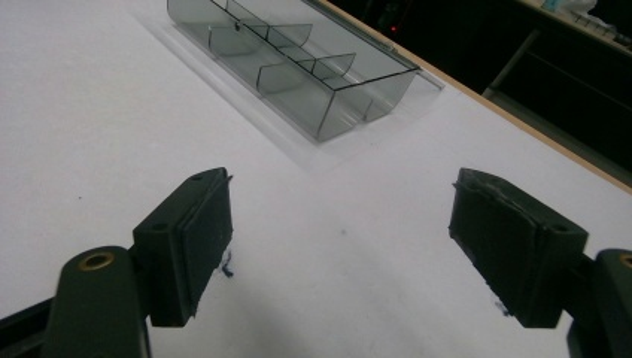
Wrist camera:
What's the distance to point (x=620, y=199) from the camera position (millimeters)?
around 323 millimeters
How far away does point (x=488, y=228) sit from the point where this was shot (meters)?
around 0.083 meters
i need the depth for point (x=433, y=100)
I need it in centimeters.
around 35.1 centimeters
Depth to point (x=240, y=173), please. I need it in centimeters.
around 18.3 centimeters
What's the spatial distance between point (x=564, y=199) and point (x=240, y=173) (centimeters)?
around 28.3 centimeters
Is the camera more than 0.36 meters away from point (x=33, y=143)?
no
